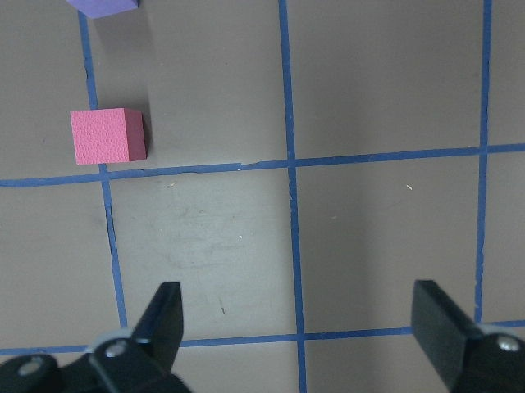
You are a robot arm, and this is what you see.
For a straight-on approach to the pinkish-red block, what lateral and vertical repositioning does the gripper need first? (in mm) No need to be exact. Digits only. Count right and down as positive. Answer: (-194, -48)
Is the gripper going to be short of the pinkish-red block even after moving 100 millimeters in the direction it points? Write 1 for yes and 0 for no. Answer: 1
